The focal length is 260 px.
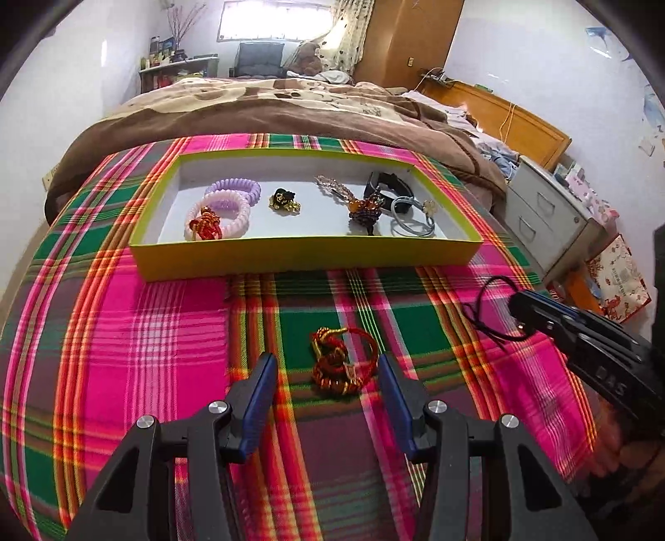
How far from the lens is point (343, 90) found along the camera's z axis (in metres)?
1.057

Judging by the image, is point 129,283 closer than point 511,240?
Yes

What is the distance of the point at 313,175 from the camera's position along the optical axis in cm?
26.3

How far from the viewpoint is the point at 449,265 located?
21.5 cm

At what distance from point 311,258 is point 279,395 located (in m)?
0.089

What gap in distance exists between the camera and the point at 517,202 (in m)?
0.800

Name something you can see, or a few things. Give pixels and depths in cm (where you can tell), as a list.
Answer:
- red-and-gold knotted bracelet (339, 362)
- yellow-green tray (308, 255): 16.3 cm
- black cord (482, 308)
- plaid cloth (125, 333): 11.9 cm

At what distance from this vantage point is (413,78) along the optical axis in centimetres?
155.0

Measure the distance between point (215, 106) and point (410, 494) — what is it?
35.25 inches

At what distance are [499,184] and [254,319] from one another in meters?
1.090

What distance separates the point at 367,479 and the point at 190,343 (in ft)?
0.395

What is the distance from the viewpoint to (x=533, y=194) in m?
0.719

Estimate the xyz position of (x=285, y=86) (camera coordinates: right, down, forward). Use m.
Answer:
(-0.227, -1.062, 0.998)

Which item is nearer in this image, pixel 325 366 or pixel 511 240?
pixel 325 366

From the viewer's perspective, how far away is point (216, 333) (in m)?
0.136

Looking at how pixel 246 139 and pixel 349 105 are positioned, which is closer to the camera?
pixel 246 139

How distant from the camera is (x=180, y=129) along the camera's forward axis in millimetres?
491

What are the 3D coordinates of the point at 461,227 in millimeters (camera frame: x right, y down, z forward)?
(131, -64, 225)
